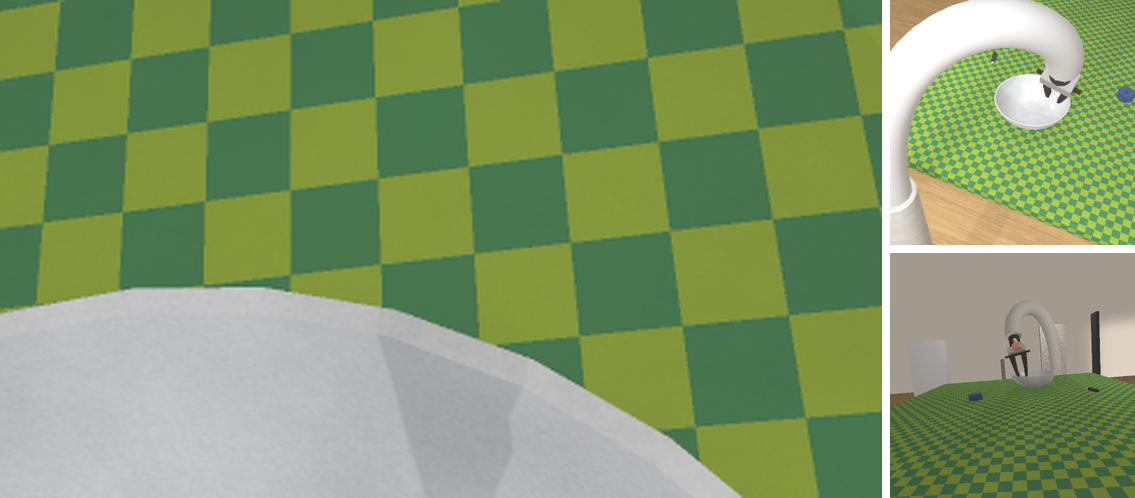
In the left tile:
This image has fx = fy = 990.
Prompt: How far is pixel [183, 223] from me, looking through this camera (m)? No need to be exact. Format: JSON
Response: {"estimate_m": 0.17}

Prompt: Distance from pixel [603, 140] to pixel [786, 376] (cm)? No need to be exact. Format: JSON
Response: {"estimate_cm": 5}

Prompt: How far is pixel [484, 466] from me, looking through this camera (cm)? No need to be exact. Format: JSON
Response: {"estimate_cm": 11}

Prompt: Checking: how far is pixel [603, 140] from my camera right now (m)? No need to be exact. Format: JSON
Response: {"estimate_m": 0.16}

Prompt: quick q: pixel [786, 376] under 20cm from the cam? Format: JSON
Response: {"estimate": true}

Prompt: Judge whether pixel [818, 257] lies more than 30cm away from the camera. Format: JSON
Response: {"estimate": false}

